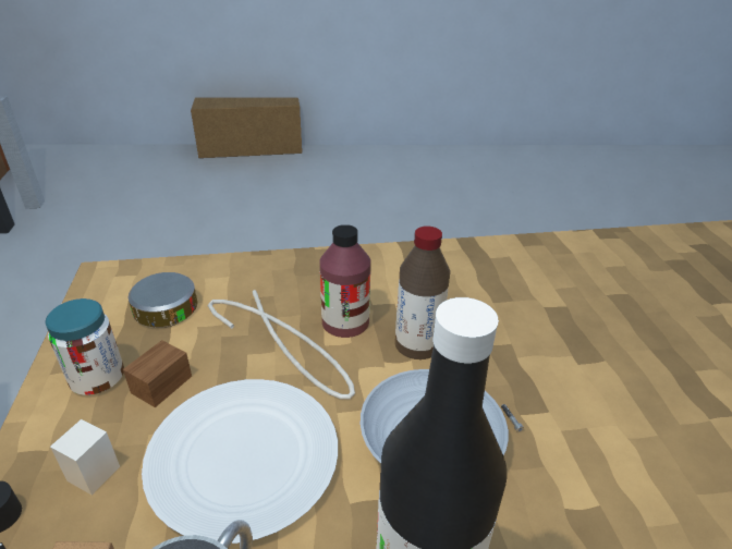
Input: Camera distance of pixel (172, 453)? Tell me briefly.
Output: Estimated at 54.4 cm.
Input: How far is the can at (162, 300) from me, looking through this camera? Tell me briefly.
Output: Looks like 70.3 cm.
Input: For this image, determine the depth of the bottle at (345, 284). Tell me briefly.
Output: Its depth is about 65.6 cm.
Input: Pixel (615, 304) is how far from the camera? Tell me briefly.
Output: Approximately 77.2 cm.
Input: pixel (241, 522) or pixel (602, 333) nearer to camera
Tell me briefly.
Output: Pixel (241, 522) is closer to the camera.
